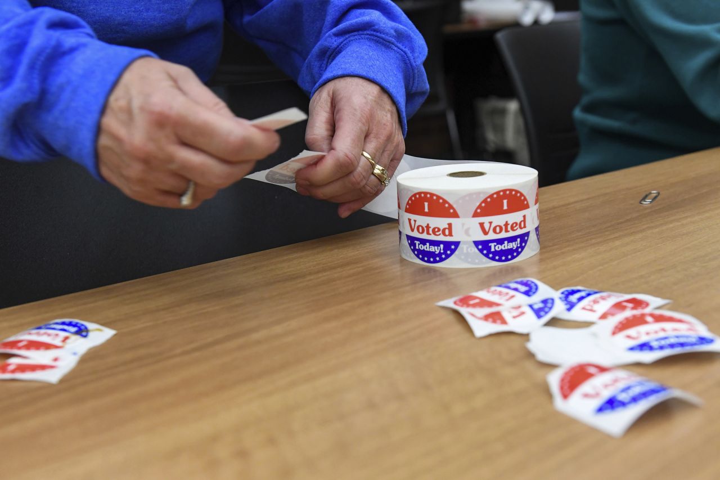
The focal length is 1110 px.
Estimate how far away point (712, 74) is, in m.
1.119
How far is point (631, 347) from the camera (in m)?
0.607
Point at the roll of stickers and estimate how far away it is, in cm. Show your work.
Position in the image: (468, 214)
Edge pixels: (399, 217), (539, 211)
Size in pixels = √((539 − 399)² + (217 − 211)²) = 140 px
True size ≈ 9.7 cm
Distance from the camera = focal length × true size / size in pixels = 1110 × 9.7 / 140 = 76.9 cm
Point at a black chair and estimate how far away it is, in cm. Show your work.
Position in the image: (545, 91)
Edge pixels: (538, 26), (557, 182)
Size in pixels = √((557 − 538)² + (182 − 26)²) = 157 px
True size ≈ 20.2 cm
Distance from the camera = focal length × true size / size in pixels = 1110 × 20.2 / 157 = 142.8 cm
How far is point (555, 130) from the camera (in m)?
1.442
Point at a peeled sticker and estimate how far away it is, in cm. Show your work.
Position in the image: (607, 395)
Edge pixels: (550, 390), (700, 403)
Size in pixels = √((700 − 550)² + (403 − 390)²) = 151 px
True size ≈ 7.6 cm
Distance from the camera = focal length × true size / size in pixels = 1110 × 7.6 / 151 = 55.9 cm
